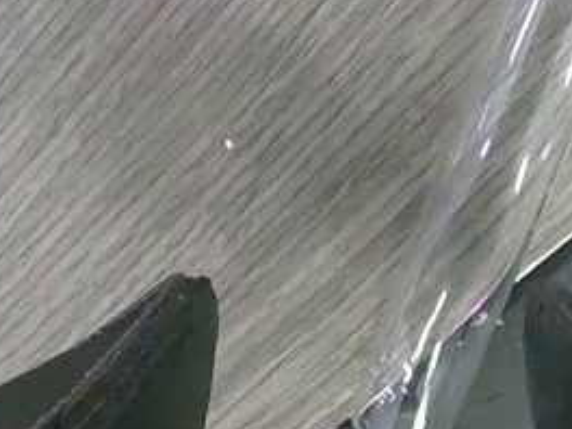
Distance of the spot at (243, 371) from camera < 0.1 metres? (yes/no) No.
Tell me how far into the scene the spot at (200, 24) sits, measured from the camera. 15.3 centimetres.
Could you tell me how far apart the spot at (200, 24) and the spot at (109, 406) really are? 7.8 centimetres.
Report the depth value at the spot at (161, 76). 15.7 centimetres.
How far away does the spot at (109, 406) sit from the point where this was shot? 9.7 centimetres.
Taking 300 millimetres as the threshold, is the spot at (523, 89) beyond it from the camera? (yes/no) No.
